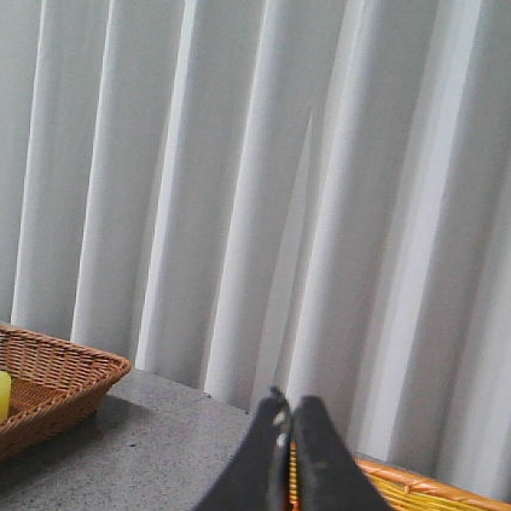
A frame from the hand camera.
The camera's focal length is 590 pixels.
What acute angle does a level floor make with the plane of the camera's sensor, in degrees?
82 degrees
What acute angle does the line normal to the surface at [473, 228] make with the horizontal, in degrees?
1 degree
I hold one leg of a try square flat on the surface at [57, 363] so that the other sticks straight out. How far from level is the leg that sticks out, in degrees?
19 degrees
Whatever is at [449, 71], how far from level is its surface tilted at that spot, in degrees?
89 degrees
